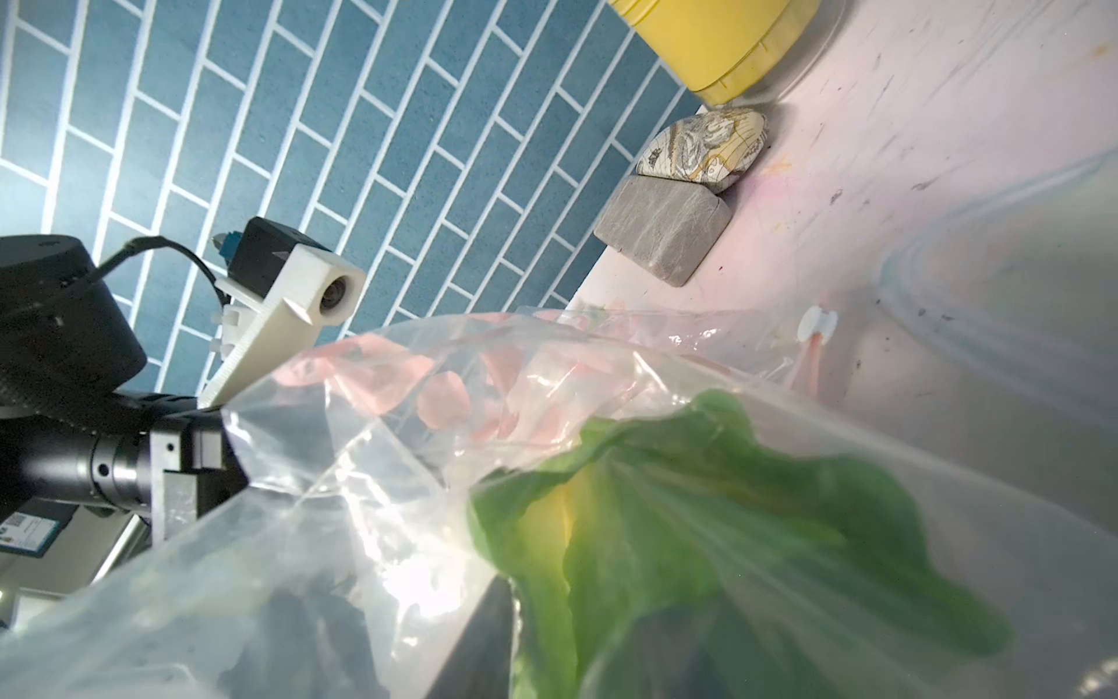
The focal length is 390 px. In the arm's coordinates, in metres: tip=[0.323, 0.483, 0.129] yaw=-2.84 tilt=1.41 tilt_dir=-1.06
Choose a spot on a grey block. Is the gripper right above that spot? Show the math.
Grey block: at (661, 224)
Where the gripper would land: (815, 669)
Error right in the image ≈ 0.023 m (measured parallel to the ground, though from here the point appears left of the landing spot)
Error up in the image ≈ 0.256 m
Image right, in the arm's axes = (cos(yaw), sin(yaw)) = (cos(-2.84), sin(-2.84)) = (-0.955, -0.297)
Image up, in the arm's axes = (-sin(yaw), cos(yaw)) = (0.297, -0.955)
Move = error right * image right + error up * image up = 0.023 * (-0.955, -0.297) + 0.256 * (0.297, -0.955) = (0.054, -0.251) m
Goal = tip + move = (0.323, 0.483) + (0.054, -0.251) = (0.377, 0.232) m
Distance to move = sqrt(0.054^2 + (-0.251)^2) = 0.257 m
Lined up (within 0.02 m)? 0.257 >= 0.02, so no
